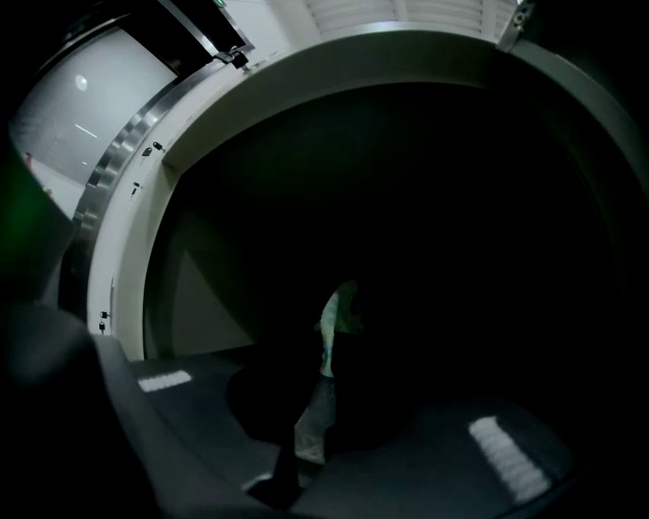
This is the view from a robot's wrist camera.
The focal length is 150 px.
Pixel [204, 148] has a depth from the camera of 0.075 m.
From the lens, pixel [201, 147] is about 0.074 m away.
